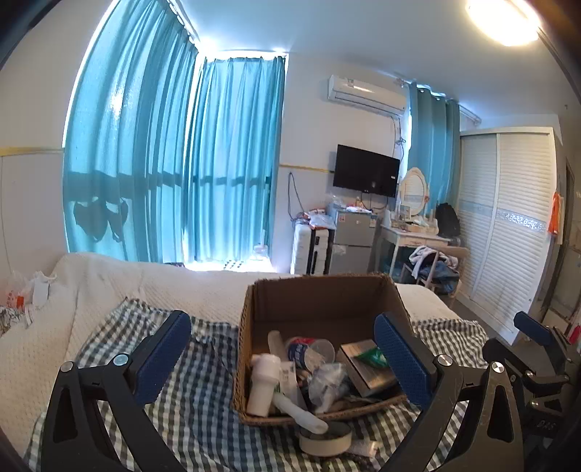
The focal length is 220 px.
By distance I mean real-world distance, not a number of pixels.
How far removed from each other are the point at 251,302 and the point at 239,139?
6.622ft

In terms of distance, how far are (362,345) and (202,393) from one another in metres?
0.29

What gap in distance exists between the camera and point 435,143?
6.231 ft

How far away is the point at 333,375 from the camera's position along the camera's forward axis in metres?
0.26

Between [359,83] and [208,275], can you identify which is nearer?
[208,275]

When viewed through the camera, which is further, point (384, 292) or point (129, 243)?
point (129, 243)

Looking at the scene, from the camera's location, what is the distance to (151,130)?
3.782ft

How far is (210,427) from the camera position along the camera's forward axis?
0.25 m

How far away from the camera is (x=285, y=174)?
2.04 meters

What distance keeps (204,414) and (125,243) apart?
3.614 ft

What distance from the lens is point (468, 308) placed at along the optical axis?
1.75 m

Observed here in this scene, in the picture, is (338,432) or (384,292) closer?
(338,432)

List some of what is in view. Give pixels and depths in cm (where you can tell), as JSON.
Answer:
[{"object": "grey checked cloth", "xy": [202, 406], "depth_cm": 28.1}, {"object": "white bottle", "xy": [263, 385], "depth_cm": 26.3}, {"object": "white bedspread", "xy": [108, 286], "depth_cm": 42.9}, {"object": "brown cardboard box", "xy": [320, 298], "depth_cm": 39.9}, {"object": "green packet", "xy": [378, 357]}, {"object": "cup", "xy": [311, 350], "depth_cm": 31.7}]

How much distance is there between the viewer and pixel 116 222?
91.5 cm

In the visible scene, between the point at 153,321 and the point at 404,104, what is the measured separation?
102.67 inches

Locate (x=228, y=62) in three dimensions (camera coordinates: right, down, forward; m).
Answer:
(-0.561, -1.944, 1.681)

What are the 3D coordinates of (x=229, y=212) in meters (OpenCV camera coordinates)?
(-0.531, -0.365, 2.182)

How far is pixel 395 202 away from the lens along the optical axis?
2.08 metres
